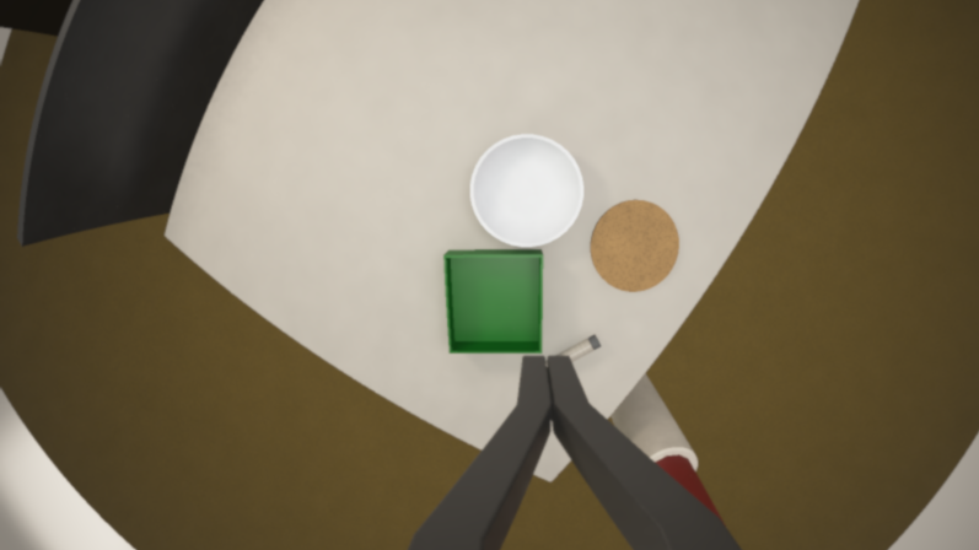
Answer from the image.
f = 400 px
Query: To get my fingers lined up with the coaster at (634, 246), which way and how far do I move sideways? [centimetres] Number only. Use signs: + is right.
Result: +11
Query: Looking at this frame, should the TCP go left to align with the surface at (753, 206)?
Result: no
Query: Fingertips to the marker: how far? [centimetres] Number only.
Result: 31
